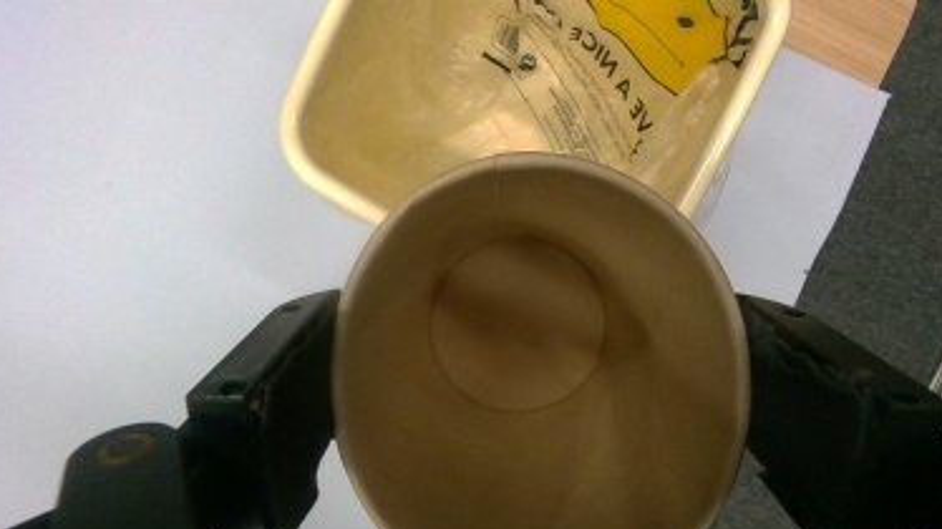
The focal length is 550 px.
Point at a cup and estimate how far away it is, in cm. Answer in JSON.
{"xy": [537, 379], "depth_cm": 16.5}
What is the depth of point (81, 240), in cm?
35.0
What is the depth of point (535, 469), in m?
0.121
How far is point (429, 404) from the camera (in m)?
0.129
